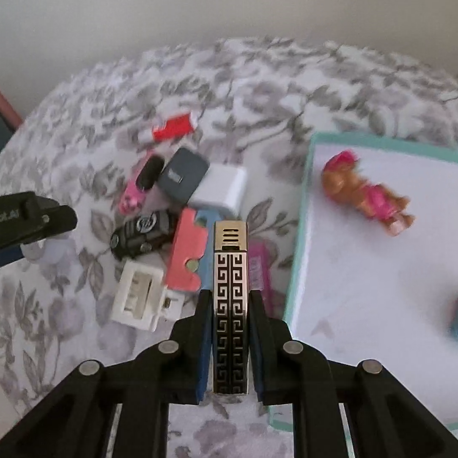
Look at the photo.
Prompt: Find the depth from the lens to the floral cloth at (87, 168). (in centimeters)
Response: About 31.7 cm.

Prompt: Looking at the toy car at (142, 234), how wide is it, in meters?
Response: About 0.034 m.

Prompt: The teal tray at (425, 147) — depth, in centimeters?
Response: About 17.7 cm.

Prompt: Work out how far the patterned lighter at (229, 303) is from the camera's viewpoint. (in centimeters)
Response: About 10.9 cm.

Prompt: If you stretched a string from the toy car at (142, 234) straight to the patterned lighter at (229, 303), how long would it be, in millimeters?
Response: About 130 mm.

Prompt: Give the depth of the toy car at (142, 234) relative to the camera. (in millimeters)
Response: About 213 mm.

